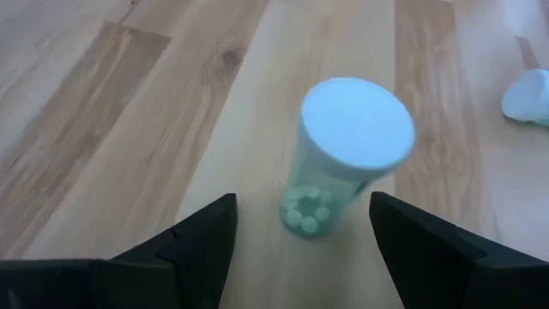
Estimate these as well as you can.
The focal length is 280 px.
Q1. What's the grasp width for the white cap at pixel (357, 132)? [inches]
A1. 1.0

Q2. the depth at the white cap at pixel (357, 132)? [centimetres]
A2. 6.0

